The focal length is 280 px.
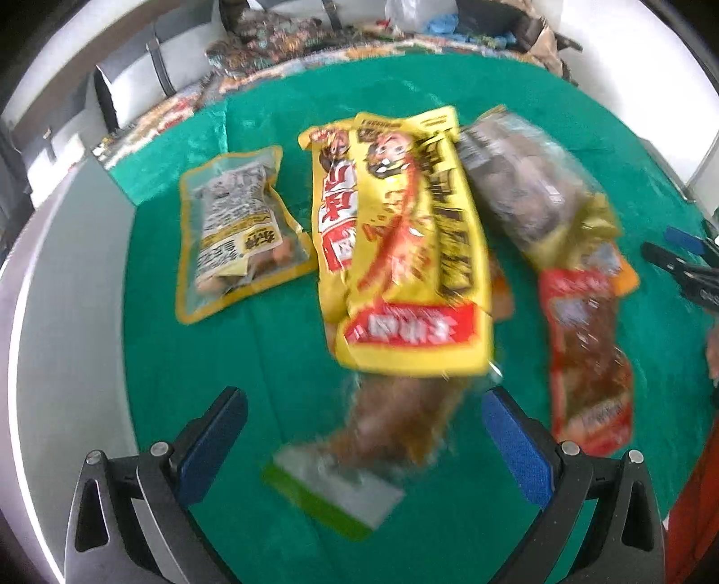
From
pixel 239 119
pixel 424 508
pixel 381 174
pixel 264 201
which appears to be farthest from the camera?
pixel 239 119

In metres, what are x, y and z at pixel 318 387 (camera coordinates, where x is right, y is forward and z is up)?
(-0.022, 0.135, -0.040)

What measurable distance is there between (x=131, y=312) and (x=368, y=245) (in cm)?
19.3

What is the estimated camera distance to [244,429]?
0.129 metres

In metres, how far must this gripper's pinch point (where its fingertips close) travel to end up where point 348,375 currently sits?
0.008

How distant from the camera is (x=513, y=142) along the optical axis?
0.401ft

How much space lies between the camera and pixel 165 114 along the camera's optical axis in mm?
509

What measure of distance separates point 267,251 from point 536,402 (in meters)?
0.170

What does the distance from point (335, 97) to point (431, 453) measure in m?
0.347

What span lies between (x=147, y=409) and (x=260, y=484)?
0.095 meters

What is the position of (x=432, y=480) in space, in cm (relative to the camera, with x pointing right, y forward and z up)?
(3.4, 11.2, -8.4)

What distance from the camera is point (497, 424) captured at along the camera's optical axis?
0.285ft

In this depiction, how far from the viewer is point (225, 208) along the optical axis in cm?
16.3

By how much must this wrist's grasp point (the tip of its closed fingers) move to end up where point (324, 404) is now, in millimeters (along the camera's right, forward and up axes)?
(-19, 1, -14)

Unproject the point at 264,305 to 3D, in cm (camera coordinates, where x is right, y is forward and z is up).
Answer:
(-5.7, 15.5, 0.1)

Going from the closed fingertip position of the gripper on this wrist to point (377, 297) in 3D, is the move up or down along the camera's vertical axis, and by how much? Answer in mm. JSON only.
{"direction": "up", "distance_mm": 39}

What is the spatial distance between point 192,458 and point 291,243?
0.123 meters

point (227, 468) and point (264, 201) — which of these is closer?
point (227, 468)

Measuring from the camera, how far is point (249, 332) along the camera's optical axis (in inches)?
5.88

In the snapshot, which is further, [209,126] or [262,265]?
[209,126]

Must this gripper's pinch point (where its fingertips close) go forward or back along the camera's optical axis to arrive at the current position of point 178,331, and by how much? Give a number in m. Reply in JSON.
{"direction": "forward", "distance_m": 0.023}

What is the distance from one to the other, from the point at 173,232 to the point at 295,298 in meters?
0.141

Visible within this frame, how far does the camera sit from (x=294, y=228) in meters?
0.158

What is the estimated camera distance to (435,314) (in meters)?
0.112

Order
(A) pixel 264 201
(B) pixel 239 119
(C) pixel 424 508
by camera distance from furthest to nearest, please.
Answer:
(B) pixel 239 119, (A) pixel 264 201, (C) pixel 424 508

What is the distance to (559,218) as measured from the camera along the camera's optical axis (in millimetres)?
109

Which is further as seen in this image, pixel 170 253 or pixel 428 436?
pixel 170 253
